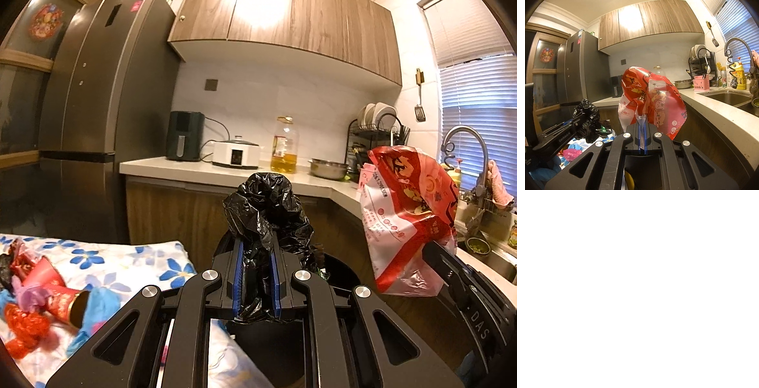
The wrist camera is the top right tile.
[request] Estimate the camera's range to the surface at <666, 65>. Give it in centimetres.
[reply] Estimated at 129.0 cm.
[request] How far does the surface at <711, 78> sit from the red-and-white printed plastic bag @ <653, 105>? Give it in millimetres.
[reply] Best guess: 1048 mm.
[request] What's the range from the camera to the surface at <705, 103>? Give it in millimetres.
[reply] I'd estimate 308 mm.
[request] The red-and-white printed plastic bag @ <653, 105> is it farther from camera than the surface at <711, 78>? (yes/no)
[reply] no
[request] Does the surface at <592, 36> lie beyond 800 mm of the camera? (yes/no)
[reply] yes
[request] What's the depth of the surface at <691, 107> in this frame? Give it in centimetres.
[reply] It's roughly 53.5 cm from the lens.
